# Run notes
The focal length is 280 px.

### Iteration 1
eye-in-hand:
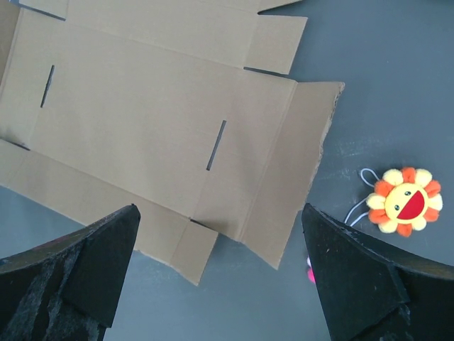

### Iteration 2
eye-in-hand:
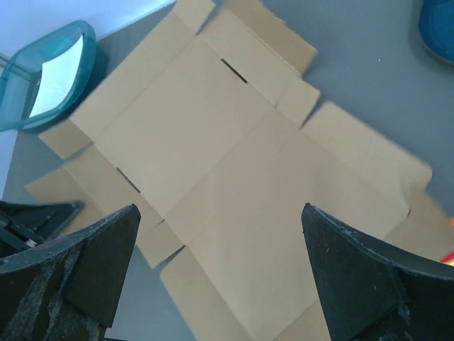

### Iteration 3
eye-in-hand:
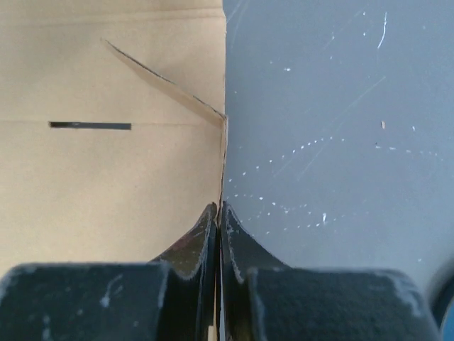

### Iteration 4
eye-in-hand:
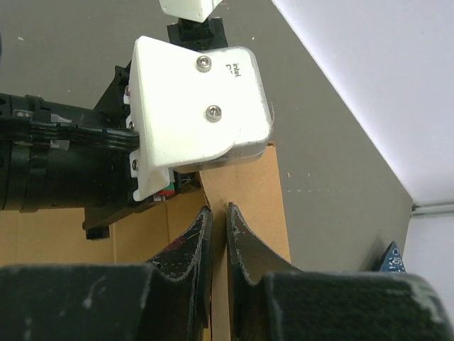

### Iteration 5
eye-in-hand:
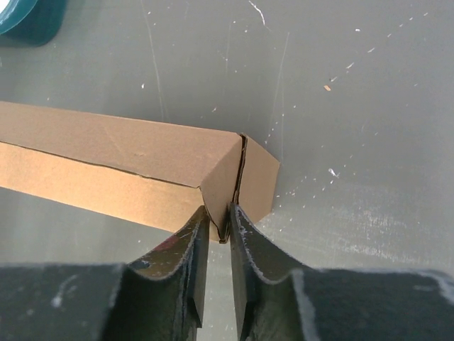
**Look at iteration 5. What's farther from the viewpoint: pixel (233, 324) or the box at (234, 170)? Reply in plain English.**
Between the box at (234, 170) and pixel (233, 324), the one that lies farther from the camera is pixel (233, 324).

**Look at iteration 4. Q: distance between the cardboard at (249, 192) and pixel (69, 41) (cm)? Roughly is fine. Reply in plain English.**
The distance separating the cardboard at (249, 192) and pixel (69, 41) is roughly 28 cm.

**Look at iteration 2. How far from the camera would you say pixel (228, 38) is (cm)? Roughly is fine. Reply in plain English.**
The camera sees pixel (228, 38) at a depth of 45 cm.

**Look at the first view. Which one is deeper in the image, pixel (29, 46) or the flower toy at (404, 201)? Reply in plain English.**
Of the flower toy at (404, 201) and pixel (29, 46), the more remote from the camera is pixel (29, 46).

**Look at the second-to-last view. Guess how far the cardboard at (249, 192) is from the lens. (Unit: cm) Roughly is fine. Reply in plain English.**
The camera is separated from the cardboard at (249, 192) by 16 cm.

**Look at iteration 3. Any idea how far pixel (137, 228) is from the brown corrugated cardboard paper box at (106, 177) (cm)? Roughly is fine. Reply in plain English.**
The segment joining pixel (137, 228) and the brown corrugated cardboard paper box at (106, 177) has a length of 5 cm.

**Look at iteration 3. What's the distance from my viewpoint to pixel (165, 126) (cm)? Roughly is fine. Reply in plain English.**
The camera's distance to pixel (165, 126) comes out to 21 cm.

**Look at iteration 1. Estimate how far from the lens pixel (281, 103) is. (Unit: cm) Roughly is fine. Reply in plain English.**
Seen from the camera, pixel (281, 103) lies at a depth of 30 cm.

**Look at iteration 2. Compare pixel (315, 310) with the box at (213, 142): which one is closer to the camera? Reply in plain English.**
Comparing pixel (315, 310) with the box at (213, 142), the nearer to the camera is pixel (315, 310).

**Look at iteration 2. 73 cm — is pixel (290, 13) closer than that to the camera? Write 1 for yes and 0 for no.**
1

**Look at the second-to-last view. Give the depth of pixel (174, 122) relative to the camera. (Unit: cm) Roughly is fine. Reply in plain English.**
The distance from the camera to pixel (174, 122) is 10 cm.

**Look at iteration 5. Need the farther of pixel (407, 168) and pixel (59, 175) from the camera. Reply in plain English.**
Of pixel (407, 168) and pixel (59, 175), the more distant from the viewpoint is pixel (407, 168).

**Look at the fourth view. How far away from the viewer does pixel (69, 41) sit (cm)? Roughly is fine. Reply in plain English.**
The depth of pixel (69, 41) is 30 cm.

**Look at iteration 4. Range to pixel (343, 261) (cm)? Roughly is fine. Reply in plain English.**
Pixel (343, 261) has a depth from the camera of 48 cm.

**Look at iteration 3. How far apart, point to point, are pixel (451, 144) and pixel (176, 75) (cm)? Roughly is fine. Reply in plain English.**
The real-world distance between pixel (451, 144) and pixel (176, 75) is approximately 37 cm.

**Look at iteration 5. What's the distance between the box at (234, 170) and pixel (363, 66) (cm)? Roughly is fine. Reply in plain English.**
Going straight from the box at (234, 170) to pixel (363, 66) covers 23 cm.

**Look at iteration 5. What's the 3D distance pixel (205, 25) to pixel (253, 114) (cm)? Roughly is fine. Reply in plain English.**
Going straight from pixel (205, 25) to pixel (253, 114) covers 14 cm.

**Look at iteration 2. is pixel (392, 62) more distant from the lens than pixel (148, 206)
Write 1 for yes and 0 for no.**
0

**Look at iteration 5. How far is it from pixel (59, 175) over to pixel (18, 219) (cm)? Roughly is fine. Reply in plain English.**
Taking depth into account, pixel (59, 175) and pixel (18, 219) are 34 cm apart.

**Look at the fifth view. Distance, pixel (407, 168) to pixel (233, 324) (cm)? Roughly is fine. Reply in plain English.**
Measured in 3D, the distance from pixel (407, 168) to pixel (233, 324) is 26 cm.

